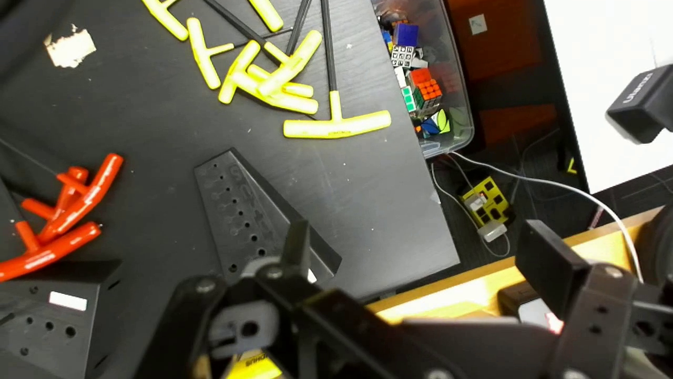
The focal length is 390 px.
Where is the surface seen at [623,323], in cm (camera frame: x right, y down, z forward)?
(6.4, 3.0, 8.7)

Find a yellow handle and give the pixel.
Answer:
[255,367]

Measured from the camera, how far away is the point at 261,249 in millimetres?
462

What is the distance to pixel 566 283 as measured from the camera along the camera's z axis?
0.127 metres

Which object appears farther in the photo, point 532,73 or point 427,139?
point 427,139

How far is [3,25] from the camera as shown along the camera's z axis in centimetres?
43.0

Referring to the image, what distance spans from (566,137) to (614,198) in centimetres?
104.4

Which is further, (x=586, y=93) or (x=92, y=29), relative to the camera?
(x=586, y=93)

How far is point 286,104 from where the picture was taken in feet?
1.487

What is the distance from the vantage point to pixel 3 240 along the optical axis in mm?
463

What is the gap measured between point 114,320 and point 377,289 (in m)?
0.338

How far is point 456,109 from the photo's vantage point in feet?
3.489

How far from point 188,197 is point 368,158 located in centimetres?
23.2

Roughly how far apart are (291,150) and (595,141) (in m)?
0.506

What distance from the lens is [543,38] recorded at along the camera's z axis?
2.063 feet

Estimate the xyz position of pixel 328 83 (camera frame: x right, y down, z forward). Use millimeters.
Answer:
(-13, -132, 476)

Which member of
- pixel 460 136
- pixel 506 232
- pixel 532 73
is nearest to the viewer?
pixel 532 73

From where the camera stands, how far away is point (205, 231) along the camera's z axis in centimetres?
48.9
